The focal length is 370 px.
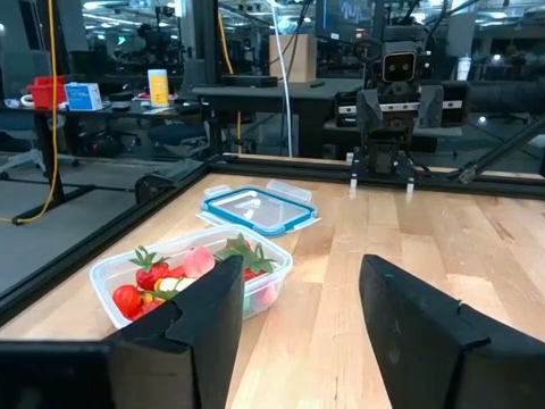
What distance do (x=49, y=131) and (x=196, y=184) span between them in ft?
7.762

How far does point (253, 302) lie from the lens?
34.2 centimetres

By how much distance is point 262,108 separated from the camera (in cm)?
108.2

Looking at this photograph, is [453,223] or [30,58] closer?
[453,223]

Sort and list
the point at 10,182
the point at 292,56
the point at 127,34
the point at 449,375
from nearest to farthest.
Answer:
the point at 449,375 < the point at 292,56 < the point at 10,182 < the point at 127,34

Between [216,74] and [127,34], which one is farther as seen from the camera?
[127,34]

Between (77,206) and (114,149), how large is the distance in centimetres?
129.4

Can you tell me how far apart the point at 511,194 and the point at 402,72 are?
0.340 metres

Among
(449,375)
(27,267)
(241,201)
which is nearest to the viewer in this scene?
(449,375)

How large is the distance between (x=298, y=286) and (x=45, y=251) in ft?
6.911

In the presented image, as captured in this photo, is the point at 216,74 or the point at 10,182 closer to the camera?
the point at 216,74

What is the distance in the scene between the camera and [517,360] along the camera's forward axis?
1.86 inches

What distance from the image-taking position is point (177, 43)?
3.457 m

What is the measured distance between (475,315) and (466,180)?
706 mm

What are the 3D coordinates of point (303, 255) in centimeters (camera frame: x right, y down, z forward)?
(4.0, 6.5, 47.4)

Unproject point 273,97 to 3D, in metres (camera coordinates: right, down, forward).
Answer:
(0.001, -0.305, 1.047)

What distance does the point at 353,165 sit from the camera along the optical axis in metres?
0.770

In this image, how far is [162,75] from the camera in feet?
7.034

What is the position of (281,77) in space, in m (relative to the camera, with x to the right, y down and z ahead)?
(0.026, -0.398, 1.158)

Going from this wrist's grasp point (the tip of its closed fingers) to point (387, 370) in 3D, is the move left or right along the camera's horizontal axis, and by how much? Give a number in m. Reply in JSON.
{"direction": "right", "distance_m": 0.017}

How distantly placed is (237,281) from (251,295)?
25.2cm

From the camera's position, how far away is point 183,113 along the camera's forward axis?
2.026 metres

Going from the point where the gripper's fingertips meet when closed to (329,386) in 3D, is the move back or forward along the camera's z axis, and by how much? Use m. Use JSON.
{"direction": "forward", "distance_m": 0.174}

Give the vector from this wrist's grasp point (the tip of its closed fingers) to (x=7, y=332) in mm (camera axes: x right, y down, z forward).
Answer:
(-254, 97, 224)

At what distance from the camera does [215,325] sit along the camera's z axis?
6.9 centimetres

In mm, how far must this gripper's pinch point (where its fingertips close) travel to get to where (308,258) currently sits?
364

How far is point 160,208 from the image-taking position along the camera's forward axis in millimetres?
608
